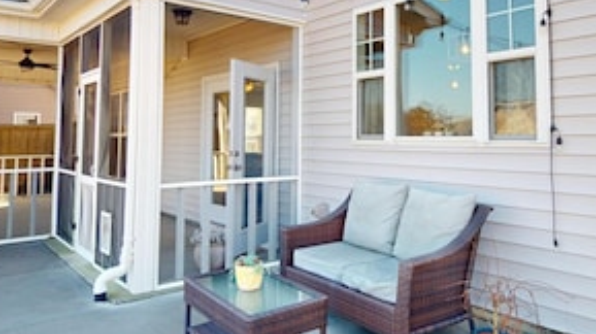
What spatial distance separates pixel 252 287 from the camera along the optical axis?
10.9ft

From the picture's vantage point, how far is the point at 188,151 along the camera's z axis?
8.40 m

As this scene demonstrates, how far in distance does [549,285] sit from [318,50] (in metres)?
3.24

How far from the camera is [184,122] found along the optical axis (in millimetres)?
8551

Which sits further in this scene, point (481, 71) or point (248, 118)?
point (248, 118)

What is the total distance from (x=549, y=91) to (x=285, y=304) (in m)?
2.30

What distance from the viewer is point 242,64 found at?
5.60 meters

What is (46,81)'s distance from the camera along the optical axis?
448 inches

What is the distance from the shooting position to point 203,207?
5.64m

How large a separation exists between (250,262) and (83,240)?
3709 millimetres

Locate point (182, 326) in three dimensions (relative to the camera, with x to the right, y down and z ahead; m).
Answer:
(-0.86, 1.18, 4.05)

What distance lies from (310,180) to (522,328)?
8.67ft

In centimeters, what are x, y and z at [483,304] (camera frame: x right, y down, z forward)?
(149, 107, 404)

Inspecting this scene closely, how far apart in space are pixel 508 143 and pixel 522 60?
0.64 metres

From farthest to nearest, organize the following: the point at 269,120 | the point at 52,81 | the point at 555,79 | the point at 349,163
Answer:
the point at 52,81, the point at 269,120, the point at 349,163, the point at 555,79

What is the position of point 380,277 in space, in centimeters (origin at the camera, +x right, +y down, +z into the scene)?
(59, 75, 357)

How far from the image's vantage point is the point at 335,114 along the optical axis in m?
5.29

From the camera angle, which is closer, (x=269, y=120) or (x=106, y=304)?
(x=106, y=304)

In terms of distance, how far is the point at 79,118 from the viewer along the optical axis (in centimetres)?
657

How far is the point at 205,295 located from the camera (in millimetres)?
3313

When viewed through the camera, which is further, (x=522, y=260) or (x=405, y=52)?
(x=405, y=52)

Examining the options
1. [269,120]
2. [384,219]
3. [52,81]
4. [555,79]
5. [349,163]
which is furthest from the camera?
[52,81]

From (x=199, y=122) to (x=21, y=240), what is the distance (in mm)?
2866
